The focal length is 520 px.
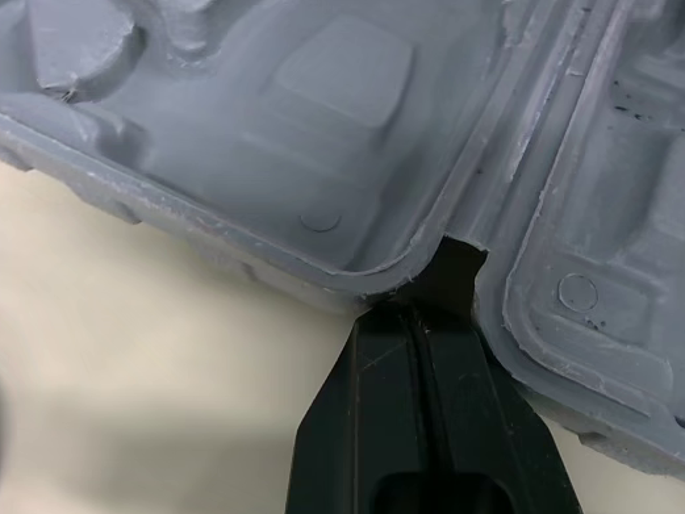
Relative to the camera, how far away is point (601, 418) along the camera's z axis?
0.071 meters

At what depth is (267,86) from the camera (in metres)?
0.110

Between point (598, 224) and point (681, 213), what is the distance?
0.053ft

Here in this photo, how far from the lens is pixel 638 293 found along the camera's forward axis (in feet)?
0.287

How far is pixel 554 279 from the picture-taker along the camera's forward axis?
0.279 feet

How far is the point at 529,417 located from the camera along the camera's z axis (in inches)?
2.44

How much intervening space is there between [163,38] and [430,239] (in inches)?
2.80

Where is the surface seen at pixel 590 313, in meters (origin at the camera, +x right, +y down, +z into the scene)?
(0.041, 0.009, 0.084)

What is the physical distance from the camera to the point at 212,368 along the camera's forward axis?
9.5cm

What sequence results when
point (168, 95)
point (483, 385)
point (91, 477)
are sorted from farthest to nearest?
point (168, 95) → point (91, 477) → point (483, 385)

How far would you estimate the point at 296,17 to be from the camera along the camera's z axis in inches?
4.65

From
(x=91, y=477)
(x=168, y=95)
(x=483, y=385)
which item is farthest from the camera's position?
(x=168, y=95)

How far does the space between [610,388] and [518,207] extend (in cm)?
3.2

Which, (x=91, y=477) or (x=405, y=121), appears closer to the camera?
(x=91, y=477)

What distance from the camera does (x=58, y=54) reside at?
0.100 m

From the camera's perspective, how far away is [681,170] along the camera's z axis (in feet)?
0.322

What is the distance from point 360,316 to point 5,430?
0.070 metres

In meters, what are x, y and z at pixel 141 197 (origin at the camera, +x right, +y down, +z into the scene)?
(-0.031, -0.009, 0.082)

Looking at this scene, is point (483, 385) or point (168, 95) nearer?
point (483, 385)

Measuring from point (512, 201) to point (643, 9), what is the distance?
2.40 inches

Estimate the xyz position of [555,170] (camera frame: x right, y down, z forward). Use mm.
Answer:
(38, -15, 92)

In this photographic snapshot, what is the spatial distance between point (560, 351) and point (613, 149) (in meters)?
0.048

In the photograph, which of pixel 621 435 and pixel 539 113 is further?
pixel 539 113
